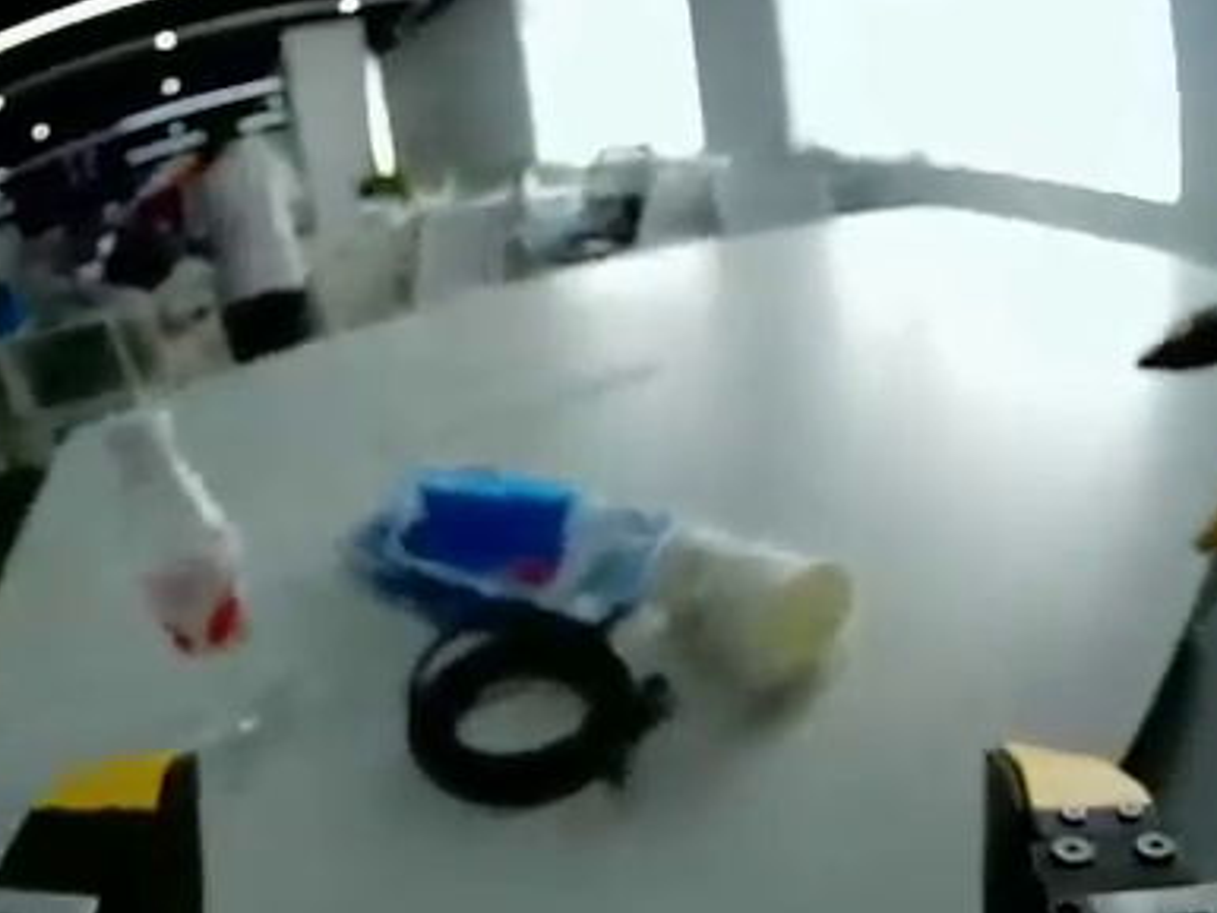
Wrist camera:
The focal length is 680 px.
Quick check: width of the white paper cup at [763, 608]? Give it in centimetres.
6.0
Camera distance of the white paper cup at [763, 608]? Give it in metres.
0.282
